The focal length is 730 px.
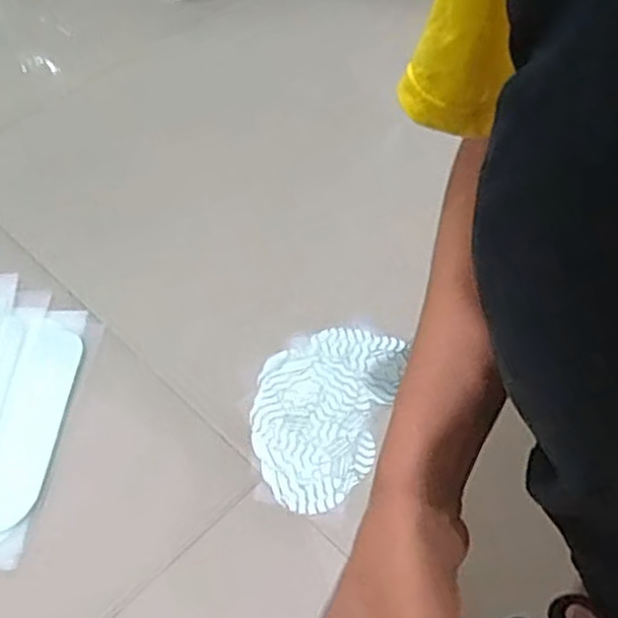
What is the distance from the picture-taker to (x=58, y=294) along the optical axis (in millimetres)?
709

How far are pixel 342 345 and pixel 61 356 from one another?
0.26 metres

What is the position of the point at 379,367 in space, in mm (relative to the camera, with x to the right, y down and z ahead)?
(60, 50, 638)

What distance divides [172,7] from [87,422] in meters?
0.73

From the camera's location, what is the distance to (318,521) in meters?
0.56

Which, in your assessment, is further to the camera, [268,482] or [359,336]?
[359,336]

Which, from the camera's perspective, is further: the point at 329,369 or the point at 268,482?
the point at 329,369

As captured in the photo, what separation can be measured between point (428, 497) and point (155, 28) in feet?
3.05

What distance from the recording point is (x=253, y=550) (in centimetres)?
54.3

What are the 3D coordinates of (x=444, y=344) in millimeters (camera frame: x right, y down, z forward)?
(73, 19, 401)

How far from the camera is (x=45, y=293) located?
0.71 meters

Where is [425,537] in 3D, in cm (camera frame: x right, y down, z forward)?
(5.7, 11.2, 37.1)

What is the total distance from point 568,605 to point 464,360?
16.3 cm

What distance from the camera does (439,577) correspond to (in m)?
0.36

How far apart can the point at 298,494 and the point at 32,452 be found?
22.4cm

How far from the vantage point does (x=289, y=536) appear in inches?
21.64

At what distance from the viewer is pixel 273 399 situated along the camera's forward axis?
623 mm

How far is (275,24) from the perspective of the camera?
3.778 ft

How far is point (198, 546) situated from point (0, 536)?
0.503 ft

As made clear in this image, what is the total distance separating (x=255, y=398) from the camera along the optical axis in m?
0.62
